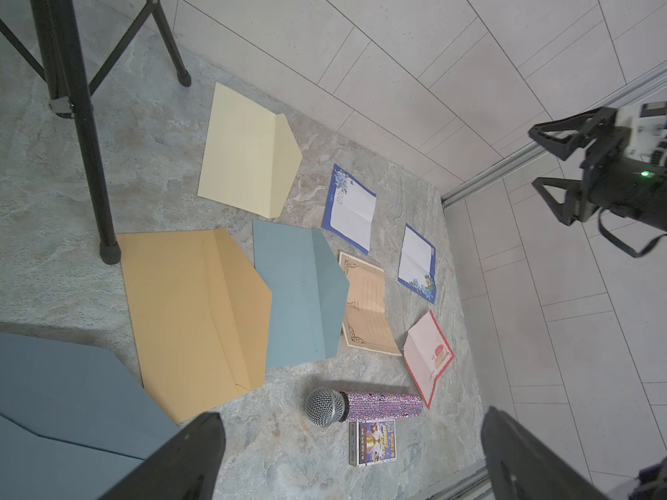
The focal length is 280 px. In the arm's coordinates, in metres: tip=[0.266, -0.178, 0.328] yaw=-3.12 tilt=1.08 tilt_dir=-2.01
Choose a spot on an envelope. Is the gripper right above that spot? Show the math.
Envelope: pixel (197, 292)
Going straight down, the gripper lands at: (175, 411)
Error right in the image ≈ -0.006 m (measured in the arm's xy plane; from this camera angle, the point appears right of the landing spot)
Error up in the image ≈ 0.130 m
Image right, in the arm's axes = (cos(yaw), sin(yaw)) = (cos(-3.12), sin(-3.12)) = (-1.000, -0.022)
Image up, in the arm's axes = (-sin(yaw), cos(yaw)) = (0.022, -1.000)
Move = error right × image right + error up × image up = -0.006 × (-1.000, -0.022) + 0.130 × (0.022, -1.000) = (0.009, -0.130) m
Goal = tip + move = (0.266, -0.178) + (0.009, -0.130) = (0.275, -0.308) m
Distance to move = √(0.009² + (-0.130)²) = 0.130 m
Lined up (within 0.02 m)? 0.130 ≥ 0.02, so no
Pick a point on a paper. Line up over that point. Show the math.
Paper: pixel (367, 330)
Going straight down, the gripper lands at: (175, 411)
Error right in the image ≈ 0.271 m
Error up in the image ≈ 0.118 m
Image right, in the arm's axes = (cos(yaw), sin(yaw)) = (cos(-3.12), sin(-3.12)) = (-1.000, -0.022)
Image up, in the arm's axes = (-sin(yaw), cos(yaw)) = (0.022, -1.000)
Move = error right × image right + error up × image up = 0.271 × (-1.000, -0.022) + 0.118 × (0.022, -1.000) = (-0.268, -0.124) m
Goal = tip + move = (0.266, -0.178) + (-0.268, -0.124) = (-0.002, -0.302) m
Distance to move = √((-0.268)² + (-0.124)²) = 0.295 m
Lined up before moving (within 0.02 m)? 0.295 ≥ 0.02, so no
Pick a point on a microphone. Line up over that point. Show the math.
Microphone: pixel (331, 405)
Going straight down, the gripper lands at: (175, 411)
Error right in the image ≈ 0.180 m
Error up in the image ≈ 0.005 m
Image right, in the arm's axes = (cos(yaw), sin(yaw)) = (cos(-3.12), sin(-3.12)) = (-1.000, -0.022)
Image up, in the arm's axes = (-sin(yaw), cos(yaw)) = (0.022, -1.000)
Move = error right × image right + error up × image up = 0.180 × (-1.000, -0.022) + 0.005 × (0.022, -1.000) = (-0.180, -0.009) m
Goal = tip + move = (0.266, -0.178) + (-0.180, -0.009) = (0.086, -0.187) m
Distance to move = √((-0.180)² + (-0.009)²) = 0.180 m
Lined up before moving (within 0.02 m)? 0.180 ≥ 0.02, so no
